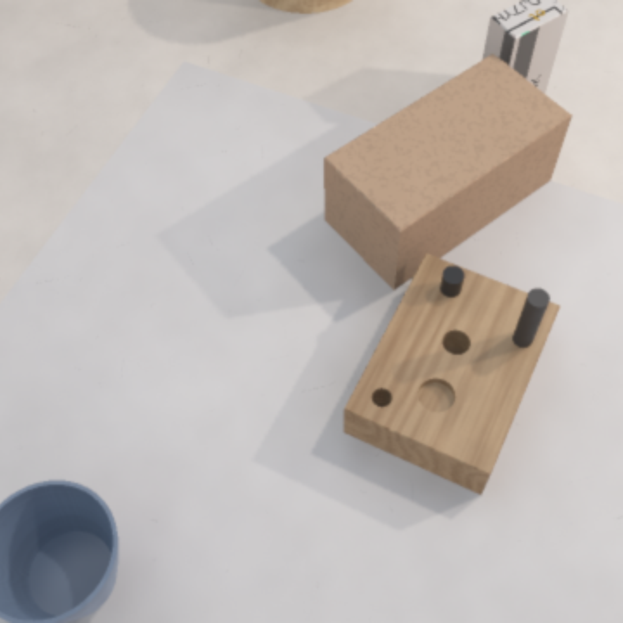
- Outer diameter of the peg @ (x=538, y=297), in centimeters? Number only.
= 1.0
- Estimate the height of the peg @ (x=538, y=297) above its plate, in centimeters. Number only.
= 3.8
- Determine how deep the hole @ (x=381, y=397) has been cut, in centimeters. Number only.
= 1.9
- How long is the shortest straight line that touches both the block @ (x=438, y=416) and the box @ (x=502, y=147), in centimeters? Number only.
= 0.5
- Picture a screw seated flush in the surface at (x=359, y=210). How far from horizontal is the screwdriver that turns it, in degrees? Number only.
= 0
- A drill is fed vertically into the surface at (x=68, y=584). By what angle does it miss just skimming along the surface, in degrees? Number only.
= 90
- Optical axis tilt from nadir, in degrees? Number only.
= 31
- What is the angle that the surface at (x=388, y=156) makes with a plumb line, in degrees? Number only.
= 90
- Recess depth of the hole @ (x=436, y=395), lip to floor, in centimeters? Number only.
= 0.5
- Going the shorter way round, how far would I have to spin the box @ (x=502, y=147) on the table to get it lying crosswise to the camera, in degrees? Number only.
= 38
